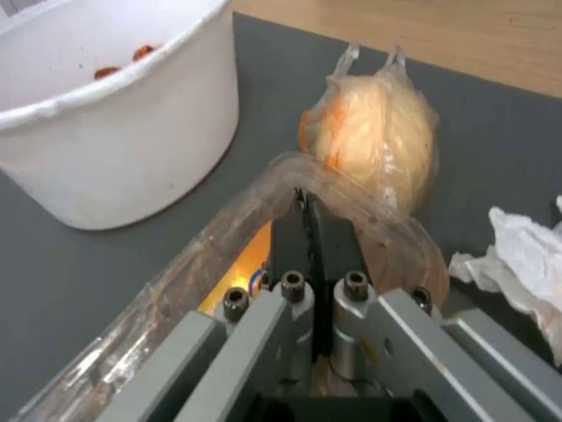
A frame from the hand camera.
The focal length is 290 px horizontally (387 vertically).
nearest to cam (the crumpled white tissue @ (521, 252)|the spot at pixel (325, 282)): spot at pixel (325, 282)
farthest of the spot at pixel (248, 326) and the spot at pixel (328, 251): spot at pixel (328, 251)
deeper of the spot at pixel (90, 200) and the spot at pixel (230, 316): spot at pixel (90, 200)
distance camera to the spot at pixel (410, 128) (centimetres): 17.1
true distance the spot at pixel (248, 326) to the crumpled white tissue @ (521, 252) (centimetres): 12.5
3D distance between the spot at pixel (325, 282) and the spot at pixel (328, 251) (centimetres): 1.2
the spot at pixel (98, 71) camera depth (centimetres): 31.7
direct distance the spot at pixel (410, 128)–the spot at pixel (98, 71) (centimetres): 32.8
